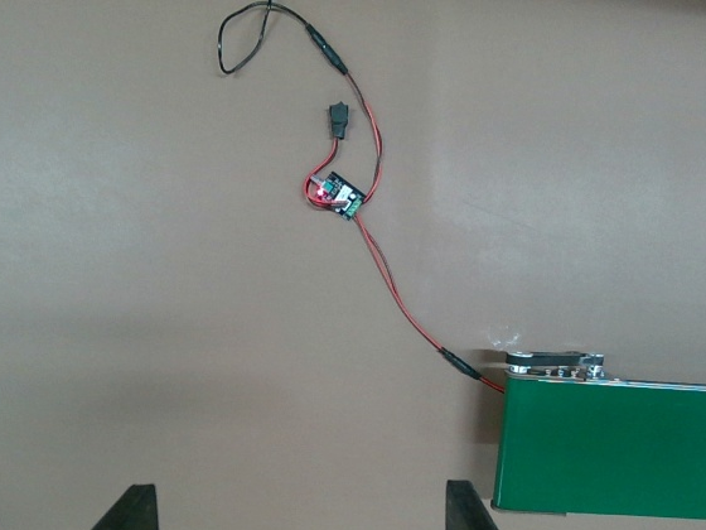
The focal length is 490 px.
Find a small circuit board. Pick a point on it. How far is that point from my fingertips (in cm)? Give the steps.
Where the fingertips would meet: at (304, 493), depth ≈ 16.4 cm
Small circuit board: at (335, 189), depth ≈ 56.2 cm
Ahead = object depth - fingertip depth = 56.2 - 16.4 = 39.8 cm
Right of the fingertips ≈ 1.1 cm
Down from the fingertips ≈ -19.8 cm
Distance = √(ahead² + right² + down²) = √(39.8² + 1.1² + (-19.8)²) = 44.5 cm
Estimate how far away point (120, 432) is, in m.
0.594
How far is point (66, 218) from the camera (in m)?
0.567
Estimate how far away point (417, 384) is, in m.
0.596
